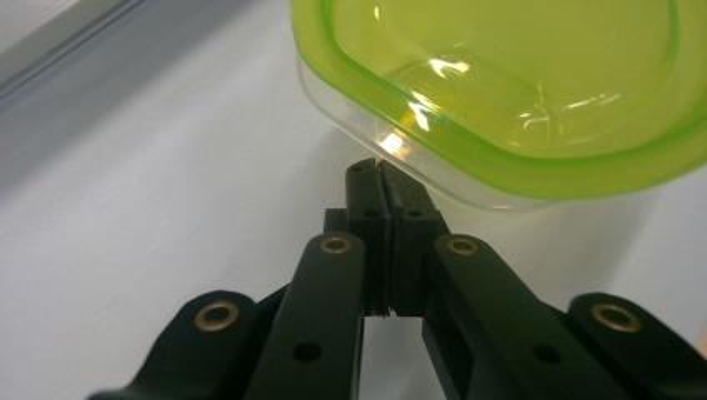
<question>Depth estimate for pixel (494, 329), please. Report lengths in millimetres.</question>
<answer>~55 mm</answer>
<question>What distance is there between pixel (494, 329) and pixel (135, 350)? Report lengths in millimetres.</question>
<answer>~110 mm</answer>
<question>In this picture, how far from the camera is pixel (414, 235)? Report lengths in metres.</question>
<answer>~0.084 m</answer>
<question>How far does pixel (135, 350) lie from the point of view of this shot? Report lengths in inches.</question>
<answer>~4.4 in</answer>
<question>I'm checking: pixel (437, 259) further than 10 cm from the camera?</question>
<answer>no</answer>
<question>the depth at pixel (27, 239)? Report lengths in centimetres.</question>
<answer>~12.7 cm</answer>
